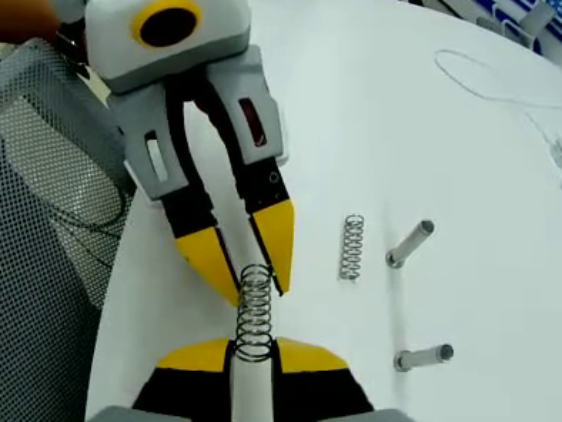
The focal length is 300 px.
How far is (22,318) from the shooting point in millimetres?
147

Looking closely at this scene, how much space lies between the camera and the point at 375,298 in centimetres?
21.8

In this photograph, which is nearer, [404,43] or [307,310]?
[307,310]

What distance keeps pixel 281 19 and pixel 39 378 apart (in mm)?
595

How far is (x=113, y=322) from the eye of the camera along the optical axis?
0.192 m

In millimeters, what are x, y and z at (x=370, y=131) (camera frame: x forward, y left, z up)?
(312, -99, 85)

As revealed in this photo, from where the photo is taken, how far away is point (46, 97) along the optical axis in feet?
0.571

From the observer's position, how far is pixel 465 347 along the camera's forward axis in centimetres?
19.8

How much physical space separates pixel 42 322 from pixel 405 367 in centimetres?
27.0

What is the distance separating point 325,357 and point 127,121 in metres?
0.137

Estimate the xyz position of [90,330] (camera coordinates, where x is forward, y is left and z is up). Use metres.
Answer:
(0.212, 0.165, -0.108)

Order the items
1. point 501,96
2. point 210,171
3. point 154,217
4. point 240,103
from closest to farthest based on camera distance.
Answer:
point 240,103 < point 154,217 < point 210,171 < point 501,96

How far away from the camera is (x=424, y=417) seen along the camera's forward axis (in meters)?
0.169

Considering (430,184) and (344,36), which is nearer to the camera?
(430,184)

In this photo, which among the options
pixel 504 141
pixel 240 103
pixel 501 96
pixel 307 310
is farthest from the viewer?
pixel 501 96

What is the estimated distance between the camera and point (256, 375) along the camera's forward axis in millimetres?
184

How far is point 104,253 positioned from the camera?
9.54 inches

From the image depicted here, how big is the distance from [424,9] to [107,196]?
2.690 feet

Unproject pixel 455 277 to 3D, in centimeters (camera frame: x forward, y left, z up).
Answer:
(23.0, -15.5, -5.9)

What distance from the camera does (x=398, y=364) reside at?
0.624 ft

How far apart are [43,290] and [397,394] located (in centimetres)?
27.6

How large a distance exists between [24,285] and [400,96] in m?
0.447

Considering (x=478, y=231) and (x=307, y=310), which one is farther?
(x=478, y=231)
